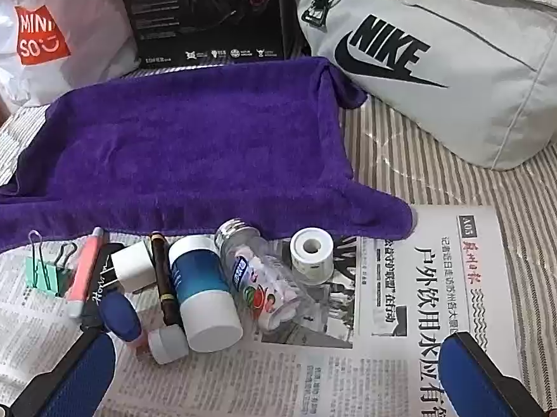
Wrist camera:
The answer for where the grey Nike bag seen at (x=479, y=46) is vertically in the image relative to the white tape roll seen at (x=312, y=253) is up.
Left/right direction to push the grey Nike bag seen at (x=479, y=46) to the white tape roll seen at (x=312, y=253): left.
